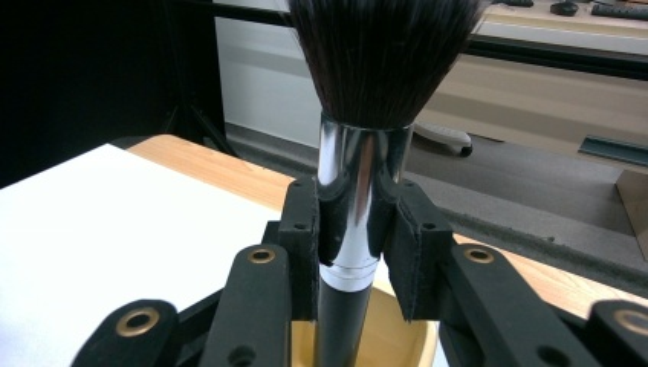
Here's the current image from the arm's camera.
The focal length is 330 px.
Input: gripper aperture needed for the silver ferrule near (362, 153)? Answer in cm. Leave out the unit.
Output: 2.0
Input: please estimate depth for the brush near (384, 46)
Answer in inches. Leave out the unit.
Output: 2.3
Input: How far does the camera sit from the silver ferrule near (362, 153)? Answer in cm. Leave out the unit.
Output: 7.6
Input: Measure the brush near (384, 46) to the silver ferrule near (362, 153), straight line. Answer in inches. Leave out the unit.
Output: 1.0
